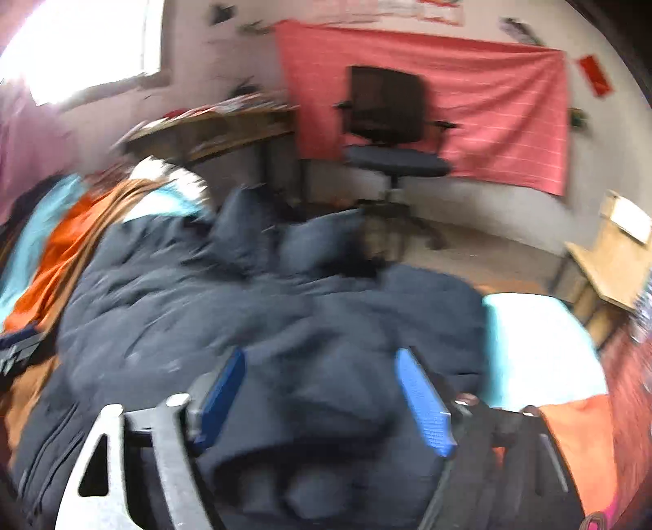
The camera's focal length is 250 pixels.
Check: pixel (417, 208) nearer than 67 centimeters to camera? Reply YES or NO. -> NO.
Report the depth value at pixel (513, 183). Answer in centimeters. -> Around 116.3 centimeters.
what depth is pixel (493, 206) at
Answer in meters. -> Around 1.315 meters.
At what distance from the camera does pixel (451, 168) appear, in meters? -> Around 0.904 meters.
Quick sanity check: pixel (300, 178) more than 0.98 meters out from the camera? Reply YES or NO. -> YES.
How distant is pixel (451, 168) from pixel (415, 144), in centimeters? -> Around 40.6 centimeters.
